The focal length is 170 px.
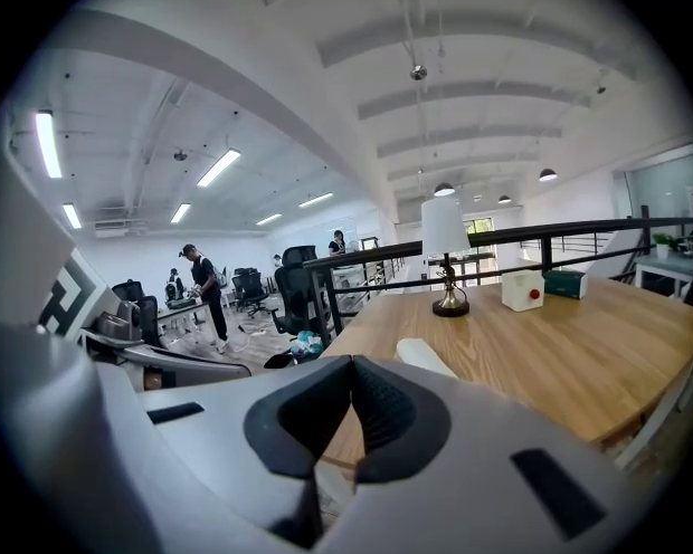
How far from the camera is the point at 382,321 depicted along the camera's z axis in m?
0.591

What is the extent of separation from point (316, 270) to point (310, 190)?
506.4 cm

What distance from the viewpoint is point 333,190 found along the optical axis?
16.926ft

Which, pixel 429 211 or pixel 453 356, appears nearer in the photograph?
pixel 453 356

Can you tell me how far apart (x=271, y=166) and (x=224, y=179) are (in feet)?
4.542

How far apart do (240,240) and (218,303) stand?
4.142 meters

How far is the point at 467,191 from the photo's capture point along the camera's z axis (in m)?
4.800

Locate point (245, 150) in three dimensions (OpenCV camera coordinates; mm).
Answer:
(-2259, -2813, 2896)

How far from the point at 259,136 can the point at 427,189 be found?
542.1 cm

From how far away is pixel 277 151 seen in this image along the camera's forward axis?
3.291 meters

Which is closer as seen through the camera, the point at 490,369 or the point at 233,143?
the point at 490,369

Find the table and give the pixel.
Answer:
[514, 356]

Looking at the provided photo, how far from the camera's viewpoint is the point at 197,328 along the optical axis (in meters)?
3.358

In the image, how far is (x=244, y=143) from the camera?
268.1cm

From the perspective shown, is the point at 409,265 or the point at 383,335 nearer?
the point at 383,335

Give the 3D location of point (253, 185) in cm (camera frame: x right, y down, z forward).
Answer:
(-291.3, -283.0, 449.9)

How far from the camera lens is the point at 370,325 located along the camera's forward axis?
57.7 centimetres

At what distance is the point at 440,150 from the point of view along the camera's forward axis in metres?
3.527
